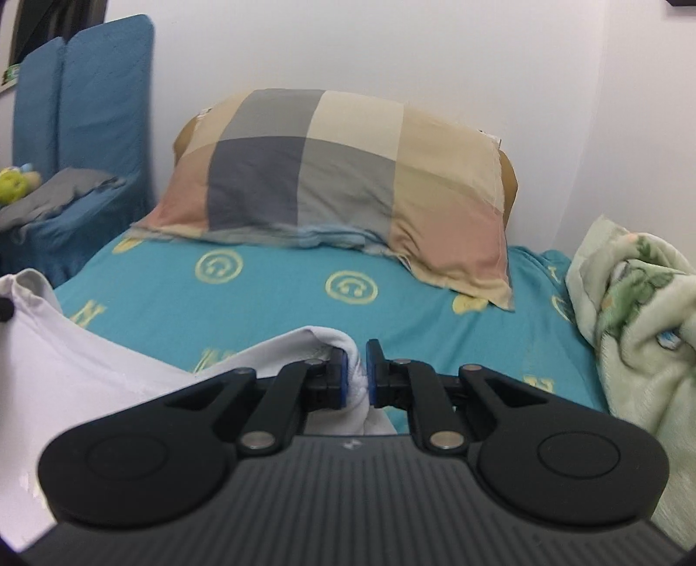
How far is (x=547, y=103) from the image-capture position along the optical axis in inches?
23.86

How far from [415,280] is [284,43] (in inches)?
25.46

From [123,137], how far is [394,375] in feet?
3.43

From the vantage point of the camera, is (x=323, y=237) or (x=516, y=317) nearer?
(x=516, y=317)

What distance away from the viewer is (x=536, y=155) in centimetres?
66.8

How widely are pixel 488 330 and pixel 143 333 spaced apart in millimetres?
415

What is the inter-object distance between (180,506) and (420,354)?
31.5 centimetres

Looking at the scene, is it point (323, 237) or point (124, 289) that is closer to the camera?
point (124, 289)

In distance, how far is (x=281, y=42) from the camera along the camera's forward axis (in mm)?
628

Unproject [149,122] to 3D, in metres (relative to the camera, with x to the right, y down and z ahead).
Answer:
(-0.621, -0.457, 0.762)

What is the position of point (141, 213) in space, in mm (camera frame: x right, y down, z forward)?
(-615, -173, 778)

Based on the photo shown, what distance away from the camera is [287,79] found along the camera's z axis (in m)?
0.67

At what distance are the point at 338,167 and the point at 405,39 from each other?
1.294ft

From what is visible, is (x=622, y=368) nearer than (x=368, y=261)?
Yes

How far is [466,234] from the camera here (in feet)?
1.68

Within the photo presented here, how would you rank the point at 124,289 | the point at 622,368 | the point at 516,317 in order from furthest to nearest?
the point at 516,317
the point at 124,289
the point at 622,368

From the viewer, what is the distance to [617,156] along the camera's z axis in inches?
22.80

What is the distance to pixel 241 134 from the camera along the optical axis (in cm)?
53.2

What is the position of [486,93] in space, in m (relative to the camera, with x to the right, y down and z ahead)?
(0.311, -0.419, 0.624)

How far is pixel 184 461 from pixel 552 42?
937 millimetres

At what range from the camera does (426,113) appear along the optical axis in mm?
576

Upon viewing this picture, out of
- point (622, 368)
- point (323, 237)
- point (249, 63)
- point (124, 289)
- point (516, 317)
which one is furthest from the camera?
point (249, 63)

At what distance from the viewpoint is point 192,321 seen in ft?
1.08
